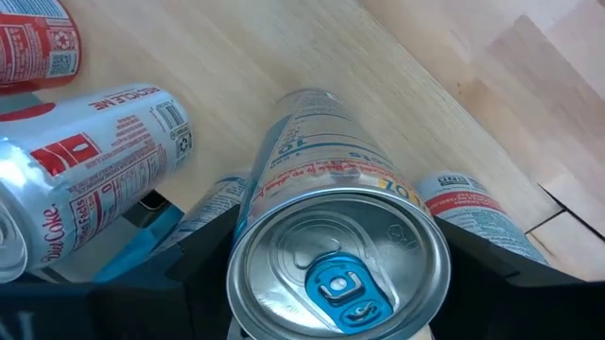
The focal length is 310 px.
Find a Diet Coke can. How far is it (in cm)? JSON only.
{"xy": [99, 150], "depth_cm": 13.5}
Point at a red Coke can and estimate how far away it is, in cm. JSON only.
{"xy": [34, 38], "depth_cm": 16.9}
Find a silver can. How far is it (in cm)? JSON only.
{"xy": [333, 247], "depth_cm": 7.1}
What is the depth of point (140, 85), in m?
0.197
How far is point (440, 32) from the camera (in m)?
0.211
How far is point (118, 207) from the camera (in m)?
0.148
